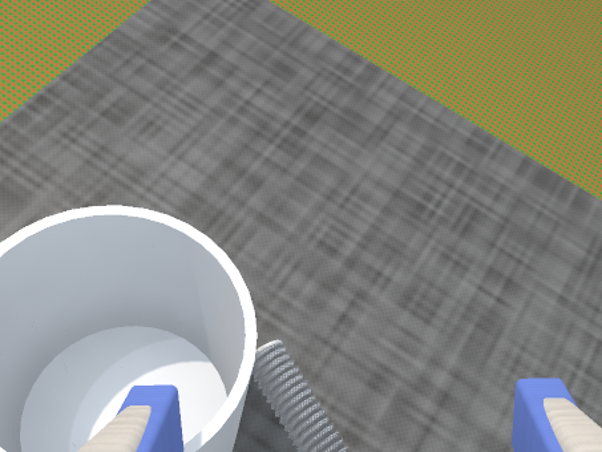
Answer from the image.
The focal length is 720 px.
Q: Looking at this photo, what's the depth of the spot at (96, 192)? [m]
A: Close to 0.302 m.
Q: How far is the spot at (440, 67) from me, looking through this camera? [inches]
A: 58.8 in or so.
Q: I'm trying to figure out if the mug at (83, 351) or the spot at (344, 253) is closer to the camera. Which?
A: The mug at (83, 351) is in front.
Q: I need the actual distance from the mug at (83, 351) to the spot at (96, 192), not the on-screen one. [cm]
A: The distance is about 7.1 cm.
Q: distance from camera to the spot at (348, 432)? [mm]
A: Somewhere near 265 mm.
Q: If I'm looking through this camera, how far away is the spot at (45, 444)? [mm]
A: Roughly 245 mm.
